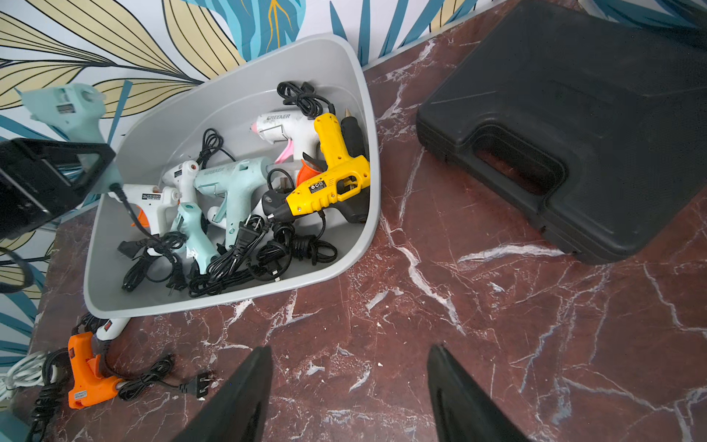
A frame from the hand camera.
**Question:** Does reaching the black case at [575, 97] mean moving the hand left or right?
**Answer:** Right, I think.

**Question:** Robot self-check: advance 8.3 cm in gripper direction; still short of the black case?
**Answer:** yes

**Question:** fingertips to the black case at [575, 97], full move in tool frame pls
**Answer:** Shift 21.6 cm to the right, 7.8 cm up and 19.9 cm forward.

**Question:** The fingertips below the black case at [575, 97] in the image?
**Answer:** Yes.

